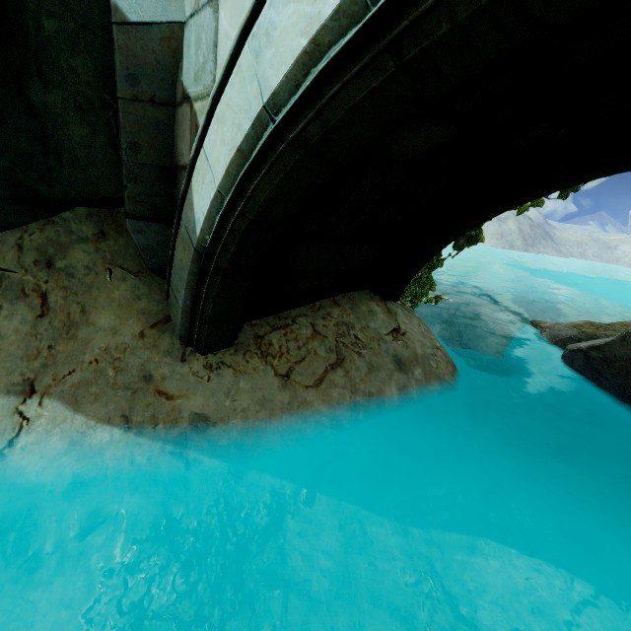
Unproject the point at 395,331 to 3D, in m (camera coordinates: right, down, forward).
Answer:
(1.37, 0.28, 5.39)

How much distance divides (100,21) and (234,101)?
270 centimetres

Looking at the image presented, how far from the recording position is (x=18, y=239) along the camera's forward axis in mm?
3662

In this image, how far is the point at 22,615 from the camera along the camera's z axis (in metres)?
2.40

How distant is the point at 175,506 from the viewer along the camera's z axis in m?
3.04

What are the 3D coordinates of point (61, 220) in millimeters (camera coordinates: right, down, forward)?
(-3178, -1191, 3949)

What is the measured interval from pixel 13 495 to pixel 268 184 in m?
3.53

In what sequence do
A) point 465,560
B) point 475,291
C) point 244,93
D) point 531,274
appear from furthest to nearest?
point 531,274
point 475,291
point 465,560
point 244,93

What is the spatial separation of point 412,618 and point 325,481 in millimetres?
1376

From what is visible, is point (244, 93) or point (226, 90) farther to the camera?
point (226, 90)

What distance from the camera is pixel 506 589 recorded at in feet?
10.2

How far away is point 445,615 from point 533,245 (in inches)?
1645

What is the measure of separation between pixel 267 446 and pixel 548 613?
3.06 metres

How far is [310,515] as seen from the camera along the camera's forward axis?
3318mm

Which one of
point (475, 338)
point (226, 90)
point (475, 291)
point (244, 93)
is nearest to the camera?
point (244, 93)

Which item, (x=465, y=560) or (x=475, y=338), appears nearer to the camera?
(x=465, y=560)

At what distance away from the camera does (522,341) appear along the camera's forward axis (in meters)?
9.05

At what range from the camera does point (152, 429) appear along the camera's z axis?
3393 millimetres

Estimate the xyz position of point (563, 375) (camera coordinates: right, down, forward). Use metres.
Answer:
(5.37, 1.29, 6.83)

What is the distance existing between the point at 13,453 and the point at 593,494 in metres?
6.67

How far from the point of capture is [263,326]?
4562 millimetres

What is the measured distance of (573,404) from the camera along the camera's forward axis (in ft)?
20.3
